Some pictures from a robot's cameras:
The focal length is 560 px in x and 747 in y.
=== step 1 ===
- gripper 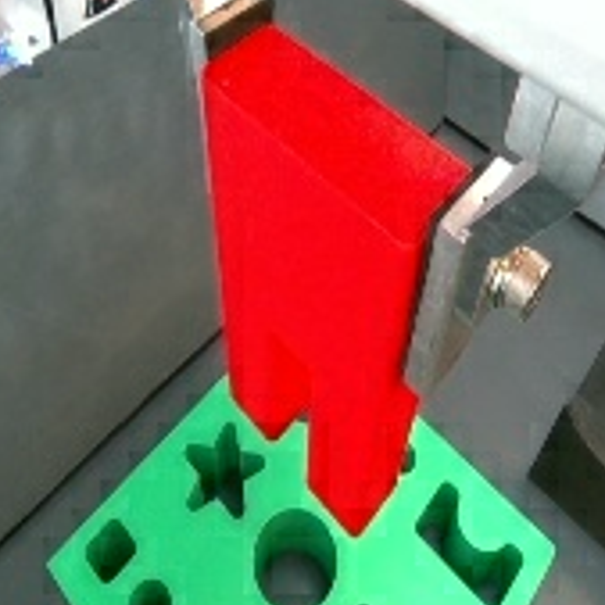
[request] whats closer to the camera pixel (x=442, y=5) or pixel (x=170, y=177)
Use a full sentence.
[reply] Of pixel (x=442, y=5) and pixel (x=170, y=177), nearest the camera position is pixel (x=442, y=5).
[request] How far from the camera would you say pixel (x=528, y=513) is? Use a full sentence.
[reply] Pixel (x=528, y=513) lies at roughly 41.1 cm from the camera.
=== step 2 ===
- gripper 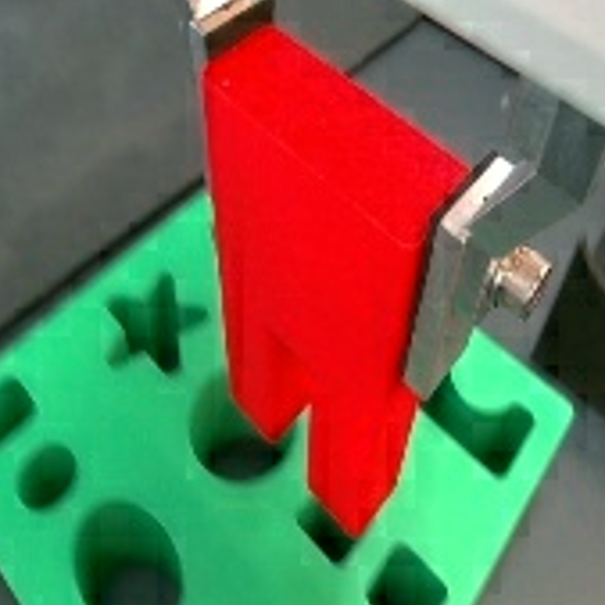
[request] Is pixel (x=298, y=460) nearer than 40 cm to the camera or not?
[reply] yes
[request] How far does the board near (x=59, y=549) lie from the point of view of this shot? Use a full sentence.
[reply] From the viewpoint of this photo, the board near (x=59, y=549) is 22.6 cm away.
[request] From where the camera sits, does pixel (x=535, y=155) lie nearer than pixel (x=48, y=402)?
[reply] yes
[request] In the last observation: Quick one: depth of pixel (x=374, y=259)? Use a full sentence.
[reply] The distance from the camera to pixel (x=374, y=259) is 11.7 cm.
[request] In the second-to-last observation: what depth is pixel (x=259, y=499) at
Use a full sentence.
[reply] Measured from the camera, pixel (x=259, y=499) is 35.8 cm away.
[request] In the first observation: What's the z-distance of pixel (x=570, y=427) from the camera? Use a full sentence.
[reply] The distance from the camera to pixel (x=570, y=427) is 37.7 cm.
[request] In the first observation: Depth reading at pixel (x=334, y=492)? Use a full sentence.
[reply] As far as I can tell, pixel (x=334, y=492) is 18.0 cm from the camera.
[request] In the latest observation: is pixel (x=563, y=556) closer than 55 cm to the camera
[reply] yes
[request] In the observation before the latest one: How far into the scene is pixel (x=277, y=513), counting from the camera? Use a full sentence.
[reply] Pixel (x=277, y=513) sits 35.4 cm from the camera.
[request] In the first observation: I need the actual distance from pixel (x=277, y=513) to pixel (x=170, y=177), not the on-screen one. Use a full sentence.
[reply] Pixel (x=277, y=513) and pixel (x=170, y=177) sit about 22.6 cm from each other.
